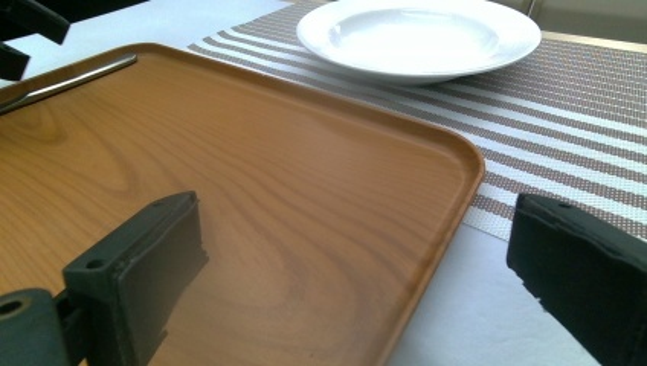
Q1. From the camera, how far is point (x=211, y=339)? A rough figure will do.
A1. 14 cm

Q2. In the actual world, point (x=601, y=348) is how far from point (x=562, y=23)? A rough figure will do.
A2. 127 cm

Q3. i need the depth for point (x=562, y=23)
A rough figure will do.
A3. 101 cm

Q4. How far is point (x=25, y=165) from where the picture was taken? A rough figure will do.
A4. 22 cm

